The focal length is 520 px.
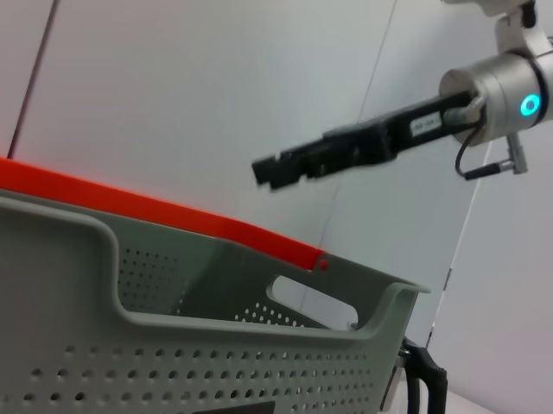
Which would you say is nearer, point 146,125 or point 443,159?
point 146,125

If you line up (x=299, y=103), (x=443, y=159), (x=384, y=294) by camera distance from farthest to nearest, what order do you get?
(x=443, y=159)
(x=299, y=103)
(x=384, y=294)

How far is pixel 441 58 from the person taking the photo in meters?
0.778

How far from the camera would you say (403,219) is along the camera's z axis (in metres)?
0.816

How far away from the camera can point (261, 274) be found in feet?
1.748

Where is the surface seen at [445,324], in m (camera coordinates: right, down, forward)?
(0.312, 0.205, 0.948)

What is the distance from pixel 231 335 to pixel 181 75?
31.1 cm

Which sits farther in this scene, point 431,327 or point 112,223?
point 431,327

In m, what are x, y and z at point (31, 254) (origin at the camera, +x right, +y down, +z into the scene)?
(-0.085, 0.016, 0.189)

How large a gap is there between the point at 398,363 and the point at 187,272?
0.245 meters

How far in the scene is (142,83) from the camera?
473mm

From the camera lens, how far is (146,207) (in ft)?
1.638

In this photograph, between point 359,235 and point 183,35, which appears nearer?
point 183,35

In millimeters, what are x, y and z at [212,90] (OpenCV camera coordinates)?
(-58, -120, 525)

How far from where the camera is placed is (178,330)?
0.239 m

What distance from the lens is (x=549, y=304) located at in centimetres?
84.9

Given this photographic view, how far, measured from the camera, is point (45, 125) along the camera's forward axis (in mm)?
428

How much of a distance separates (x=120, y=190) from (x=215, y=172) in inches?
4.30

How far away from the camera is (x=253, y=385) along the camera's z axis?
0.922ft

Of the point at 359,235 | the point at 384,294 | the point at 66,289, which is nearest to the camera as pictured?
the point at 66,289

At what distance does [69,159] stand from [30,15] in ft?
0.379

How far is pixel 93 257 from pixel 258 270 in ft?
1.117

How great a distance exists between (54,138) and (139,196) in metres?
0.093
